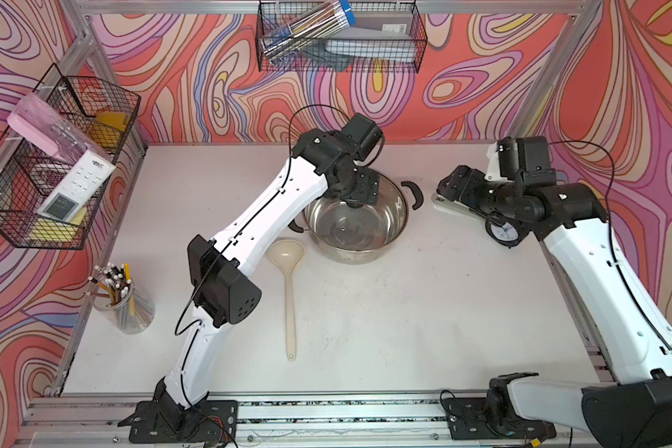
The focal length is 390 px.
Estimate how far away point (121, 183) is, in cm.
115.6
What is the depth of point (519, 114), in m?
1.195
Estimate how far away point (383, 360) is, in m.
0.826
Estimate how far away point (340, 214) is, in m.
1.027
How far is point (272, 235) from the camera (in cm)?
54.2
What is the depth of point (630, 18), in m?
0.806
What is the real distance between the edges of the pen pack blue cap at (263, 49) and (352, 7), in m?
0.202
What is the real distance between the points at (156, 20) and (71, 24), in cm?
19.0
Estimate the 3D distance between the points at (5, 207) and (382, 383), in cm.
78.6
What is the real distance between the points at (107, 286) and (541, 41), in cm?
116.8
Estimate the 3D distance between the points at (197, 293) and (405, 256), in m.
0.581
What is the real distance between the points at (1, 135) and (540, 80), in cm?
125.5
